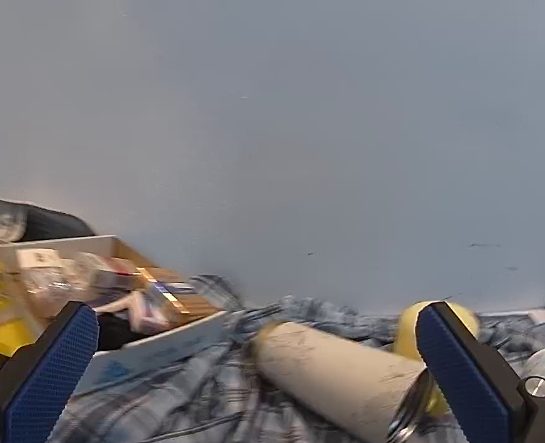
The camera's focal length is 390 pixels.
Operator: Quick one: depth of pixel (86, 133)? A rough figure will do. Write numbers in words.
Robot: Five hundred thirteen millimetres
Operator: Given pixel (499, 163) and pixel (231, 420), return the one closer to the camera.
Robot: Pixel (231, 420)
Operator: Which of pixel (256, 66) or pixel (2, 442) is the shorter distance from the camera?
Robot: Pixel (2, 442)
Operator: Which is at a greater distance from the camera, pixel (209, 215) or pixel (183, 300)?
Robot: Pixel (209, 215)
Operator: What's the 3D distance pixel (183, 300) to pixel (209, 215)? A rough figure will do. Write numbers in words.
Robot: One hundred seventy-three millimetres
Operator: how far away is pixel (256, 66) from pixel (2, 442)
A rough figure will do. Write numbers in words.
Robot: Five hundred one millimetres
